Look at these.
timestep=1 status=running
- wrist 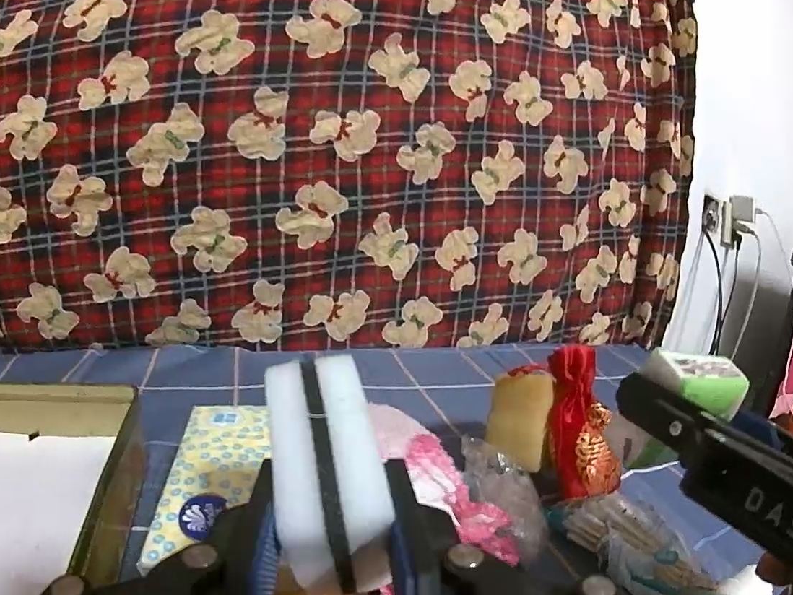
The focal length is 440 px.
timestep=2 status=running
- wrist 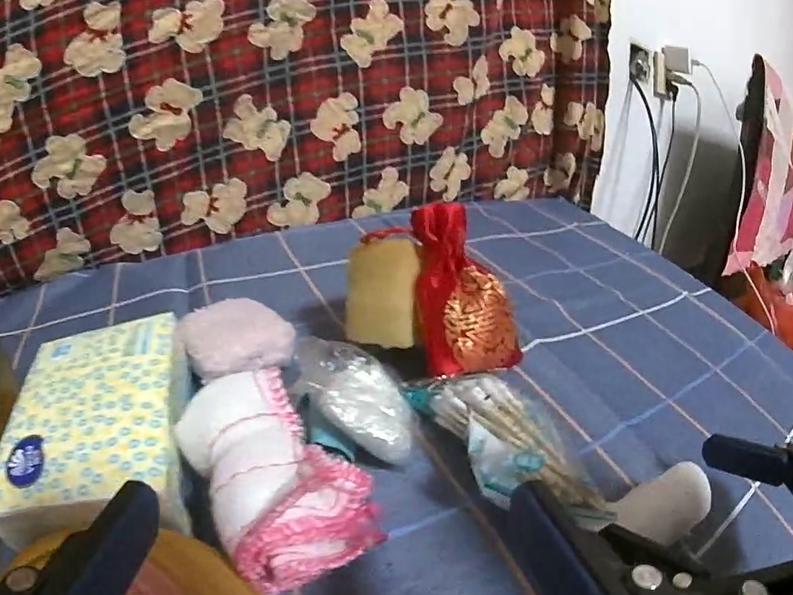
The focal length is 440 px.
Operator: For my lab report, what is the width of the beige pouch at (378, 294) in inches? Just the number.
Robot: 1.6
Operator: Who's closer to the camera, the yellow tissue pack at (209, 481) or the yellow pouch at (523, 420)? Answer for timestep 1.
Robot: yellow tissue pack
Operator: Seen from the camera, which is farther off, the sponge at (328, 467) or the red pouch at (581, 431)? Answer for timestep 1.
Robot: red pouch
